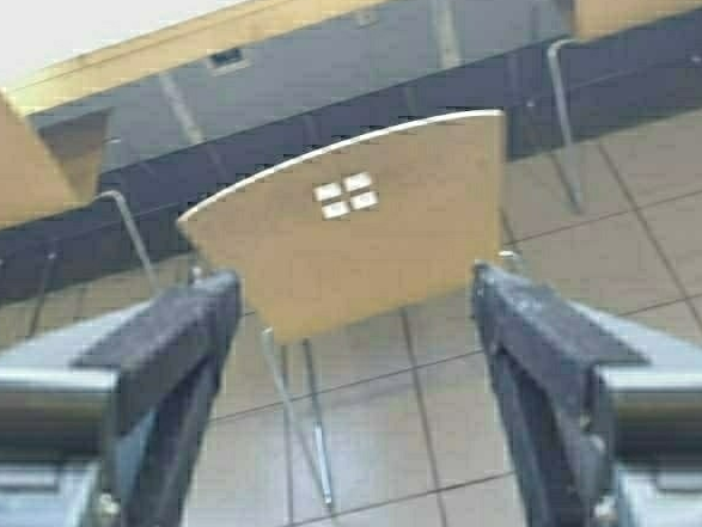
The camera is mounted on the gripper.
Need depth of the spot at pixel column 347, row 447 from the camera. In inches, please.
Estimated at 57.7 in.
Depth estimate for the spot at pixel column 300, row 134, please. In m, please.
Somewhere near 1.969 m.
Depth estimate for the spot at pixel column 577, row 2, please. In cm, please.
132.3 cm.
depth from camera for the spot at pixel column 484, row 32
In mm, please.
1801 mm, roughly.
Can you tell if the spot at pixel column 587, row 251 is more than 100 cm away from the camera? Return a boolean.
True
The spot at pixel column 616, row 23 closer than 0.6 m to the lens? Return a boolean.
False
